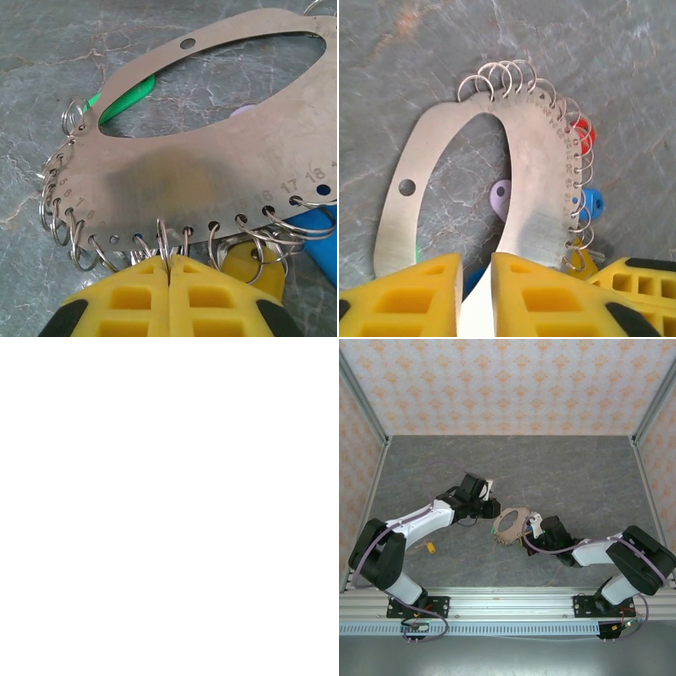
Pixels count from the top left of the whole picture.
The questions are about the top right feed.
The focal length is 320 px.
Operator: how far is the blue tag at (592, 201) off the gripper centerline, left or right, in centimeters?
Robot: Right: 8.2 cm
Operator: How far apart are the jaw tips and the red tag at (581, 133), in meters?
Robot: About 0.163 m
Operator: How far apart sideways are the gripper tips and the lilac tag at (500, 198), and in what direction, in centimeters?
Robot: Right: 1.5 cm
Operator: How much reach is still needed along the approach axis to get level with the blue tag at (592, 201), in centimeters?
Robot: About 12.1 cm
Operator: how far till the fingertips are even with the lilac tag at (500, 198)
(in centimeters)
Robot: About 9.9 cm
